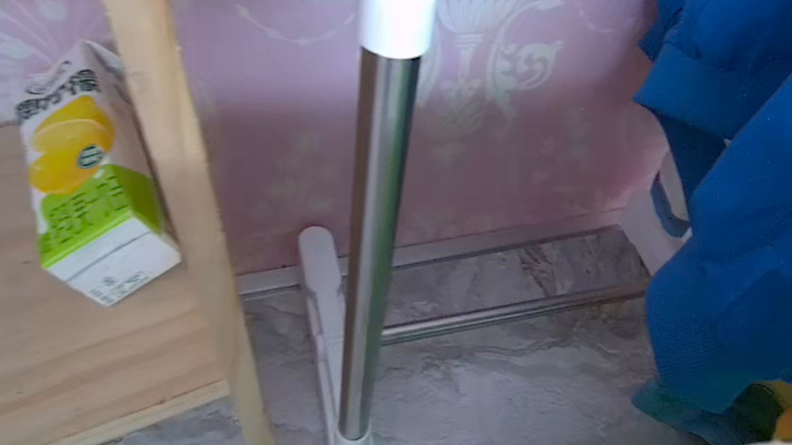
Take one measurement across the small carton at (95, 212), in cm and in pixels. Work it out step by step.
Actual size ≈ 12.4 cm
Edge pixels: (51, 73), (123, 297)
Size in pixels = sqrt((123 - 51)^2 + (297 - 73)^2) = 235 px
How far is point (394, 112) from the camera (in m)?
0.226
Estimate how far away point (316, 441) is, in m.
0.477
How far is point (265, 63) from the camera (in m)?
0.428
